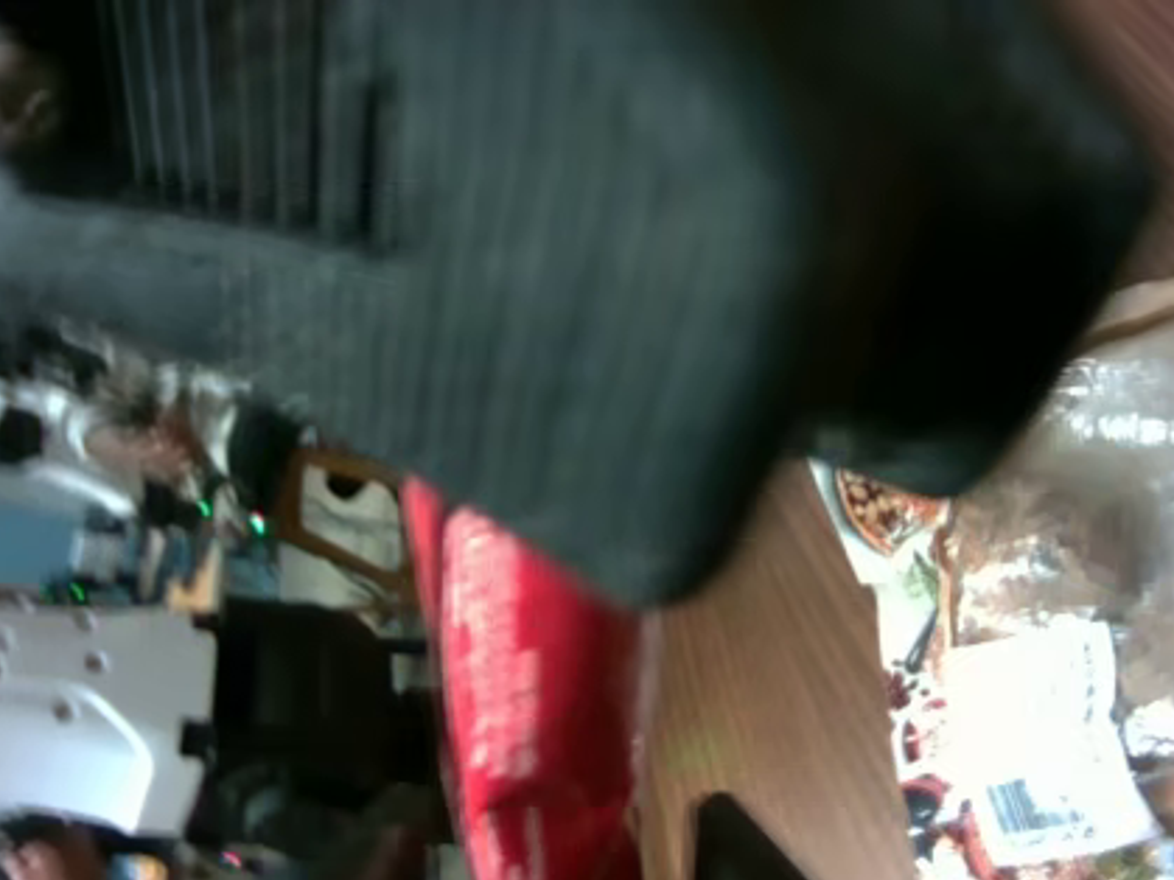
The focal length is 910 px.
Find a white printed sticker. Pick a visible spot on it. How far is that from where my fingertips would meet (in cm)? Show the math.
Where the fingertips would meet: at (567, 834), depth ≈ 9.5 cm
White printed sticker: at (1035, 755), depth ≈ 19.5 cm
Ahead = object depth - fingertip depth = 19.5 - 9.5 = 10.0 cm
Right of the fingertips ≈ 10.0 cm
Down from the fingertips ≈ 2.0 cm
Distance = sqrt(ahead^2 + right^2 + down^2) = sqrt(10.0^2 + 10.0^2 + 2.0^2) = 14.3 cm
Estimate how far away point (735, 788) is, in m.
0.317
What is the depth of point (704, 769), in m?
0.335
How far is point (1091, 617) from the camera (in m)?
0.196
